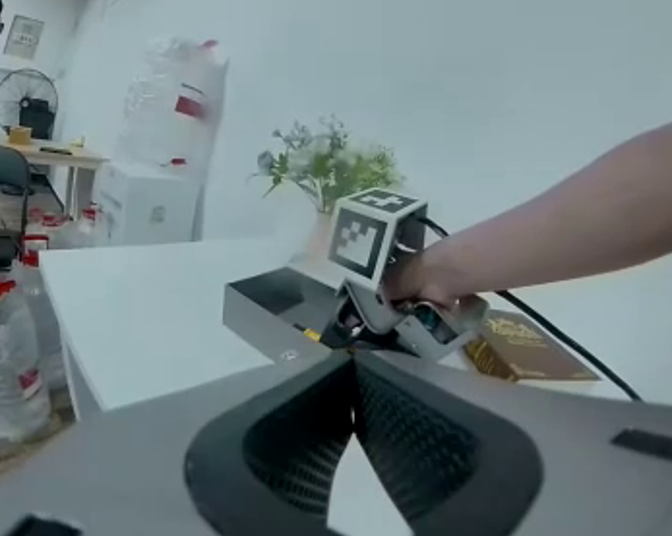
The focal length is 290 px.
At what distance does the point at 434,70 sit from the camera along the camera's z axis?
564mm

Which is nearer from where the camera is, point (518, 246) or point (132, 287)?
point (518, 246)

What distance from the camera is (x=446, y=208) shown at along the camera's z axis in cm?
62.4

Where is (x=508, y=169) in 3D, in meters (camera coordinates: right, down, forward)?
(0.369, -0.199, 0.538)

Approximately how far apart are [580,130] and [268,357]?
2.283 ft

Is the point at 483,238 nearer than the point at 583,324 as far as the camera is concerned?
Yes

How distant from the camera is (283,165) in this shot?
0.56 meters

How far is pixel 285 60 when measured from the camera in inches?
30.28

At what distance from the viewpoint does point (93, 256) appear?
43.0 cm

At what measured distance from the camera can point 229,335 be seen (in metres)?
0.36

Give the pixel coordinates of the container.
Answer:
(264, 302)

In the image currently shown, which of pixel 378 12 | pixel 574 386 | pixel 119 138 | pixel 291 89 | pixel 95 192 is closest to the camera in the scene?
pixel 574 386

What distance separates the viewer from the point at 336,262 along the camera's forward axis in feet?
0.88

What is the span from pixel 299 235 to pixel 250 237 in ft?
0.66

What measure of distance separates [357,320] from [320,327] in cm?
13.4

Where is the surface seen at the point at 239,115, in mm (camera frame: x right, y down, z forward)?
(-347, -520, 900)

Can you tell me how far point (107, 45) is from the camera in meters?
1.61

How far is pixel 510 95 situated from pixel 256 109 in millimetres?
762
